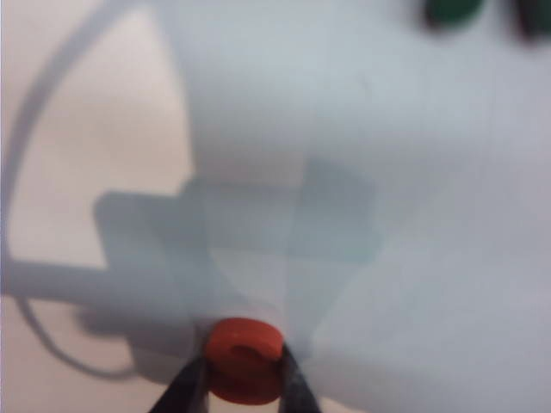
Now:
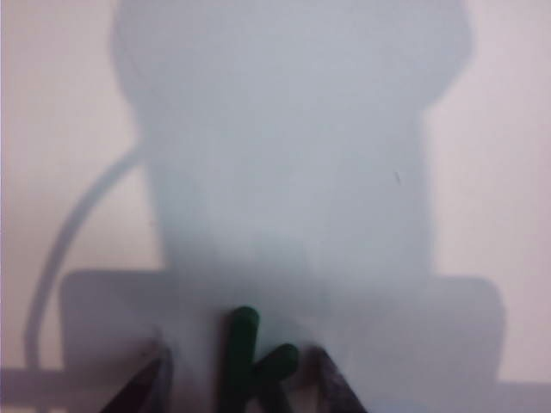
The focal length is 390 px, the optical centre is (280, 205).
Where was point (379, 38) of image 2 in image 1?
out of view
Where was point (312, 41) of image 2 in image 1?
out of view
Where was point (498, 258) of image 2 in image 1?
out of view
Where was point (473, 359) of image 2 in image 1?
out of view
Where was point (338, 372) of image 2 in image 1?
on the gripper
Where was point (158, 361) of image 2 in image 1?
on the gripper
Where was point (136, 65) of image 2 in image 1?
out of view
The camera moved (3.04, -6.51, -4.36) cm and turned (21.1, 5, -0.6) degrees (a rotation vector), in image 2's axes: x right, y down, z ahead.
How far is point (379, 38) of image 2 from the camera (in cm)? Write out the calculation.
Match in image 1: out of view, so can't triangulate
Depth ≈ 8.7 cm
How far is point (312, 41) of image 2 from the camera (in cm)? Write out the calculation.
Match in image 1: out of view, so can't triangulate
Depth ≈ 8.8 cm
